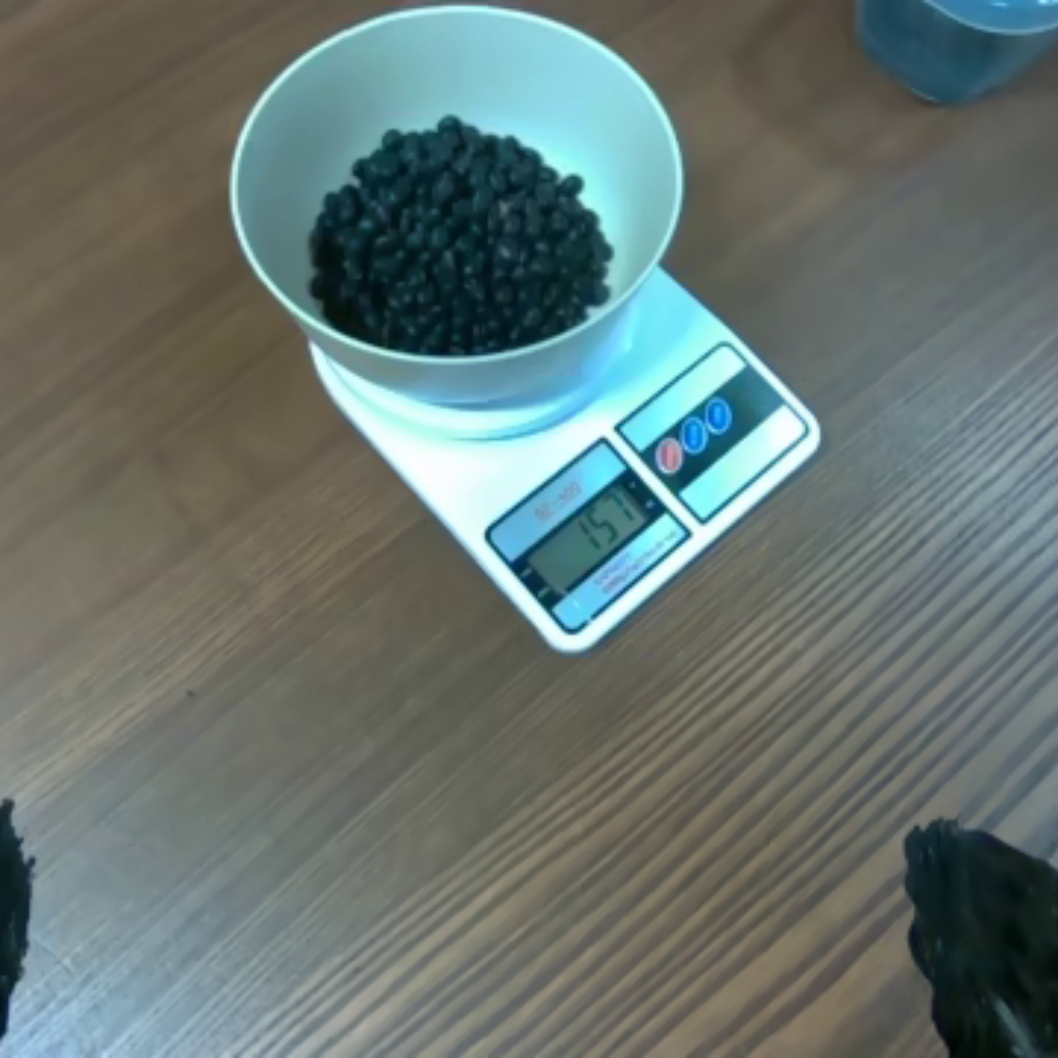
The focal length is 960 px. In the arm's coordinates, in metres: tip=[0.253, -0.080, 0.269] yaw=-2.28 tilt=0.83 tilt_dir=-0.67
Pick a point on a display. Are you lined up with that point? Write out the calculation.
Display: pixel (609, 518)
Going straight down, the gripper lands at: (519, 891)
Error right in the picture ~ 0.038 m
Error up in the picture ~ 0.143 m
Picture right, in the arm's axes = (cos(yaw), sin(yaw)) = (cos(-2.28), sin(-2.28)) = (-0.651, -0.759)
Picture up, in the arm's axes = (-sin(yaw), cos(yaw)) = (0.759, -0.651)
Move = error right * picture right + error up * picture up = 0.038 * (-0.651, -0.759) + 0.143 * (0.759, -0.651) = (0.084, -0.122) m
New position = tip + move = (0.253, -0.080) + (0.084, -0.122) = (0.337, -0.202) m
Distance to move = sqrt(0.084**2 + (-0.122)**2) = 0.148 m
Lined up (within 0.02 m)? 0.148 >= 0.02, so no
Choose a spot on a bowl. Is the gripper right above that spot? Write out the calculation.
Bowl: pixel (498, 69)
Going straight down, the gripper lands at: (519, 891)
Error right in the picture ~ -0.005 m
Error up in the picture ~ 0.318 m
Picture right, in the arm's axes = (cos(yaw), sin(yaw)) = (cos(-2.28), sin(-2.28)) = (-0.651, -0.759)
Picture up, in the arm's axes = (-sin(yaw), cos(yaw)) = (0.759, -0.651)
Move = error right * picture right + error up * picture up = -0.005 * (-0.651, -0.759) + 0.318 * (0.759, -0.651) = (0.245, -0.203) m
New position = tip + move = (0.253, -0.080) + (0.245, -0.203) = (0.498, -0.283) m
Distance to move = sqrt(0.245**2 + (-0.203)**2) = 0.318 m
Lined up (within 0.02 m)? 0.318 >= 0.02, so no
